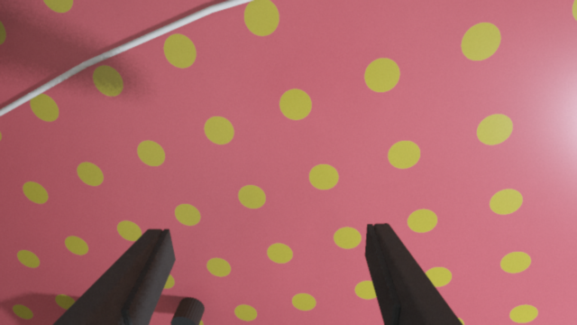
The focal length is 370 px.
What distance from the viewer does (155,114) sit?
0.665ft

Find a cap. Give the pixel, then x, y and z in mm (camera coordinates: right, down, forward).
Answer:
(188, 312), at (-70, 105, 256)

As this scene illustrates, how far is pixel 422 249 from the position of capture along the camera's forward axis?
224mm

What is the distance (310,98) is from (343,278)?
124 mm

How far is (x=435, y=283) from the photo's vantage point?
9.28 inches

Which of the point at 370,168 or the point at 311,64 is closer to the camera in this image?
the point at 311,64

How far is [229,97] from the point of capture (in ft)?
0.634

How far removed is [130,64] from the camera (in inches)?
7.52

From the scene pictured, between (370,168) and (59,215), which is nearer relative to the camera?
(370,168)

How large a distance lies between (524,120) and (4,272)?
361mm

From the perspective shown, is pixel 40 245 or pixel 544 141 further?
pixel 40 245

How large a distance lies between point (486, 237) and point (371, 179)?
0.078 meters

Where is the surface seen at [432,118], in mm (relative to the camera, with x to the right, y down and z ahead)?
(73, -22, 186)

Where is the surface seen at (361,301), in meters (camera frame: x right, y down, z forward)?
(0.050, 0.095, 0.250)

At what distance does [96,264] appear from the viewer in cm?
26.3

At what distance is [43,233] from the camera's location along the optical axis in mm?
254

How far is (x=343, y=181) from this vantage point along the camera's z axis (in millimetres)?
209

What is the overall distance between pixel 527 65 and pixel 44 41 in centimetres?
23.9
